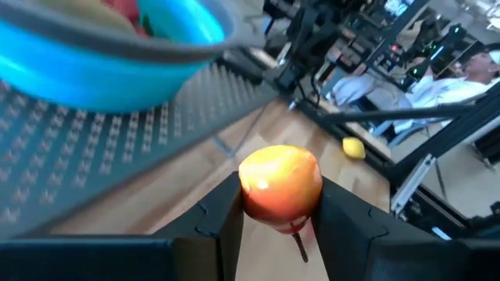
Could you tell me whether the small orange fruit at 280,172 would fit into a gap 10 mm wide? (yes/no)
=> No.
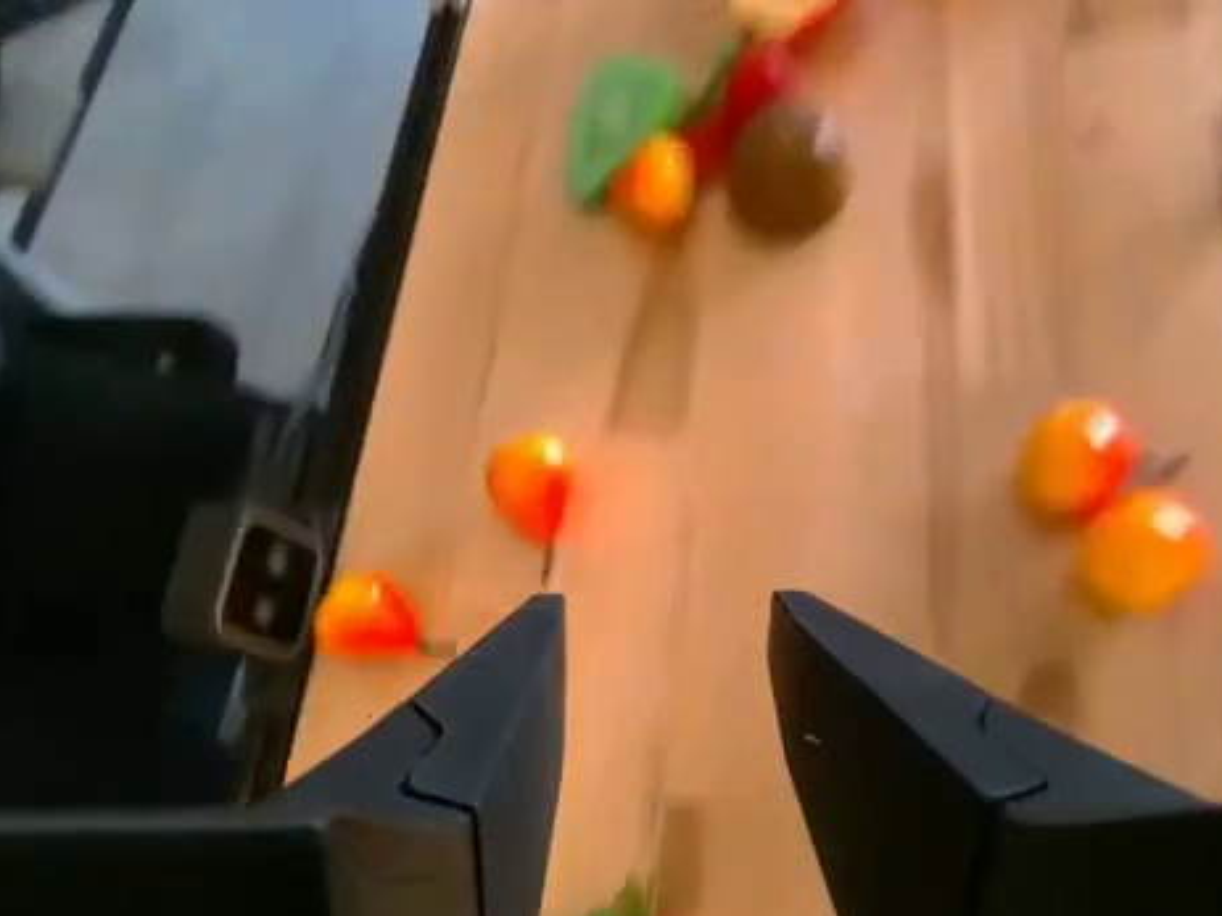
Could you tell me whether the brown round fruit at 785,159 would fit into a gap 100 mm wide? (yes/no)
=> Yes.
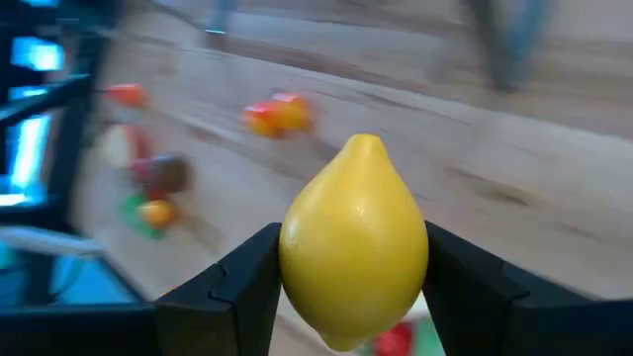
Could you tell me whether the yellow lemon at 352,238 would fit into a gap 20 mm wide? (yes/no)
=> No.
